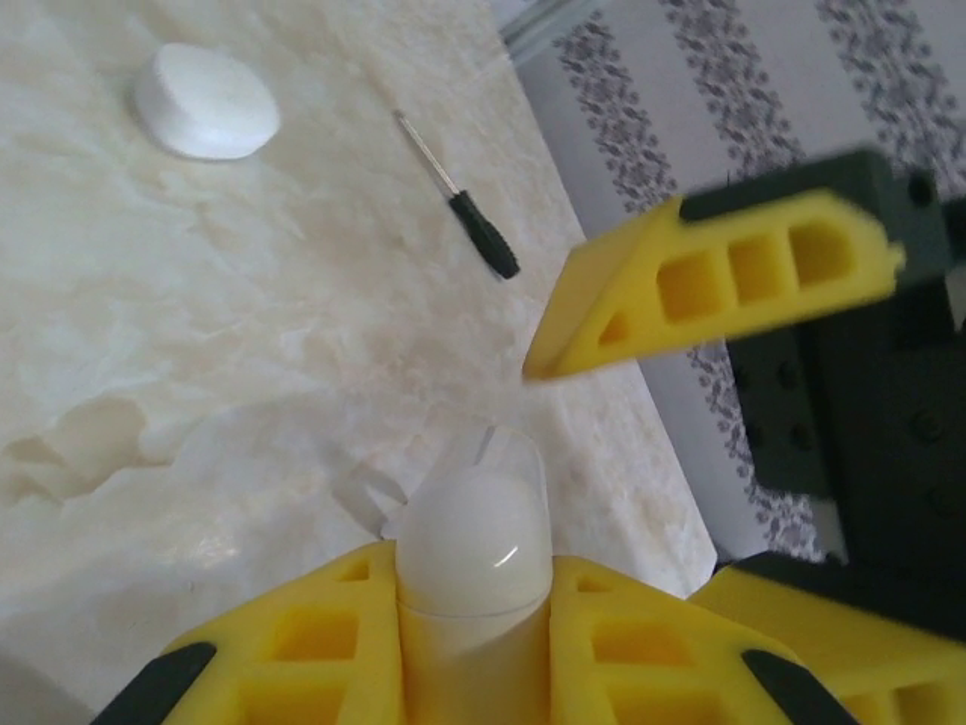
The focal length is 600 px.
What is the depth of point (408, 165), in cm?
40.5
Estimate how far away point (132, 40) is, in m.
0.248
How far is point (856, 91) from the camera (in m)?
0.623
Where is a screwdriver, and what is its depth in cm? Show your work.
Pixel: (488, 240)
Edge pixels: (392, 114), (514, 276)
Apparent size = sqrt((514 - 392)^2 + (276 - 114)^2) = 203 px
Physical size: about 14.4 cm
Distance = focal length * physical size / apparent size = 600 * 14.4 / 203 = 42.6 cm
